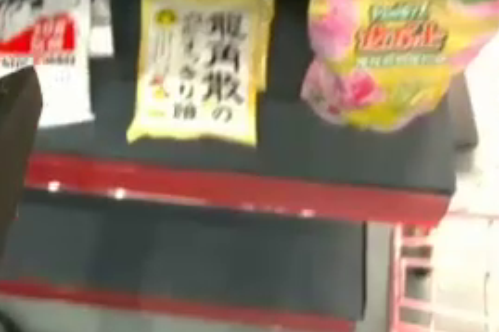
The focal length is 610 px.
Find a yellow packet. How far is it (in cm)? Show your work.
Location: (199, 15)
Endpoints: (139, 60), (255, 68)
Span in the image = sqrt((255 - 139)^2 + (68 - 60)^2) = 116 px
Physical span ≈ 12.6 cm
Distance = focal length * physical span / span in the image = 610 * 12.6 / 116 = 66.3 cm
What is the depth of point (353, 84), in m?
0.600
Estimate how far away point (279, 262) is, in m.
0.981
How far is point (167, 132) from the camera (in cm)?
62.1
